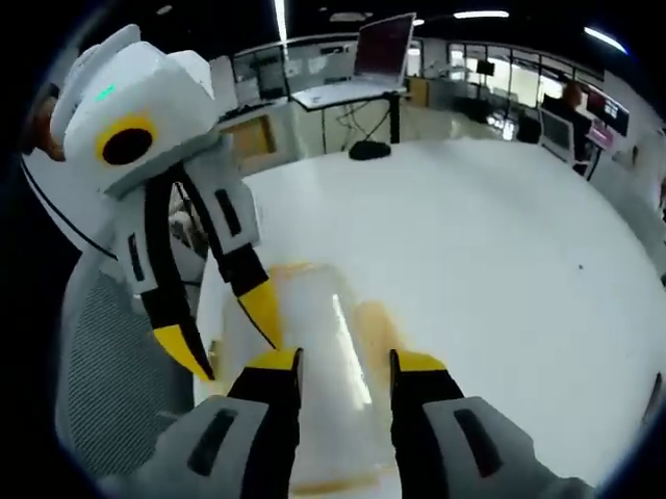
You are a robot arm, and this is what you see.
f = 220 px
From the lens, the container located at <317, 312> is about 9.0 inches away.
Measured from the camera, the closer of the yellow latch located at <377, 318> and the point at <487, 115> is the yellow latch located at <377, 318>.
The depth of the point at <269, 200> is 15.5 inches.
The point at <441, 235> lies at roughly 11.1 inches from the camera.
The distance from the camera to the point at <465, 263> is 9.7 inches.
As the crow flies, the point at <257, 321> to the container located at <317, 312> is 4.8 inches.
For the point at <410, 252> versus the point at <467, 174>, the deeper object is the point at <467, 174>.
